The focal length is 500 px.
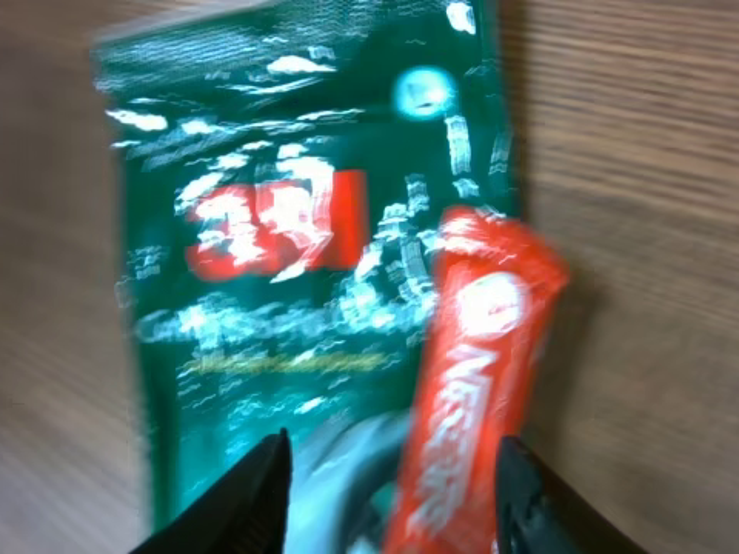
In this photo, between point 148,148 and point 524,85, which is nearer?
point 524,85

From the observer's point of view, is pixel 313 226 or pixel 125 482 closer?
pixel 313 226

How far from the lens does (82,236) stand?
212mm

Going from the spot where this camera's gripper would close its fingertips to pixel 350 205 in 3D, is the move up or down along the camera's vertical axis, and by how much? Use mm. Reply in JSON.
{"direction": "up", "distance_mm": 56}

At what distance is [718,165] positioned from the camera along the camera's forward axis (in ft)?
0.40

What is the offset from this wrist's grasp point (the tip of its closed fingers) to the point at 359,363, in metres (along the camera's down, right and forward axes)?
(-0.009, -0.007, 0.052)

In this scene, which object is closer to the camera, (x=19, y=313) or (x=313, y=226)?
(x=313, y=226)

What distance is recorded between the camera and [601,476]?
0.428ft

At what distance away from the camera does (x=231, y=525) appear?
0.06 metres

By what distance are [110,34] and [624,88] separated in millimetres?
198

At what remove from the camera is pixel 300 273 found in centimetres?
15.5

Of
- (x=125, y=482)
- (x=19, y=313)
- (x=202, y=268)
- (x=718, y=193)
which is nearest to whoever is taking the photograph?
(x=718, y=193)

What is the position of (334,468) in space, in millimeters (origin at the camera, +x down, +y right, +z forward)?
(55, -10, 144)

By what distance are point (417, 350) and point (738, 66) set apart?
110 millimetres

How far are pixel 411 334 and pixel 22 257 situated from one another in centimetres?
18.8

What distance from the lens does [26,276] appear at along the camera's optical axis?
225 millimetres

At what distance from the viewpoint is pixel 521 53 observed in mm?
142

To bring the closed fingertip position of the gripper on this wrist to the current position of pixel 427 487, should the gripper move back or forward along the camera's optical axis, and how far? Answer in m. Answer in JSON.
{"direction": "forward", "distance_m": 0.035}

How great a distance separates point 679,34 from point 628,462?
0.11 m

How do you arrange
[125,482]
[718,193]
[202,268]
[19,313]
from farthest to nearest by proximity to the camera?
[19,313] → [125,482] → [202,268] → [718,193]

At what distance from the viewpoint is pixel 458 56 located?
14.3cm

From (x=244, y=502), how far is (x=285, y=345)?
88 mm

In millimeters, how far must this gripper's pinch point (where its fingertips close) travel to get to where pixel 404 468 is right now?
45

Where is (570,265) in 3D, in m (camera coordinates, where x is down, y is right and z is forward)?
(-0.003, 0.055, 0.135)

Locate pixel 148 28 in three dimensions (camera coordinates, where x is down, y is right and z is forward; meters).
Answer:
(-0.098, -0.087, 0.200)

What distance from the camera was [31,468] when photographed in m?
0.22
